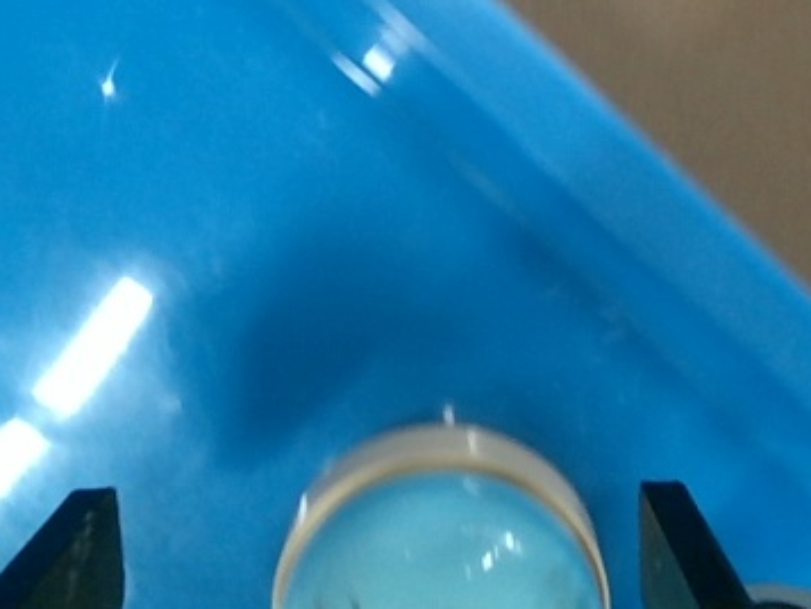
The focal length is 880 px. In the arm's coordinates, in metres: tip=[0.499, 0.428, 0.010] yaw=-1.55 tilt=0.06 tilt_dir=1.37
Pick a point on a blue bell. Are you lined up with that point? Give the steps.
Blue bell: at (444, 573)
Where the gripper would land: (381, 500)
Offset right in the image ≈ 0.013 m
Offset up in the image ≈ -0.004 m
Image right, in the arm's axes = (cos(yaw), sin(yaw)) = (cos(-1.55), sin(-1.55)) = (0.021, -1.000)
Image up, in the arm's axes = (-sin(yaw), cos(yaw)) = (1.000, 0.021)
Move = offset right * image right + offset up * image up = 0.013 * (0.021, -1.000) + (-0.004) * (1.000, 0.021) = (-0.004, -0.013) m
Goal = tip + move = (0.499, 0.428) + (-0.004, -0.013) = (0.495, 0.415) m
Length of the move = sqrt((-0.004)^2 + (-0.013)^2) = 0.014 m
Lined up (within 0.02 m)? 0.014 < 0.02, so yes
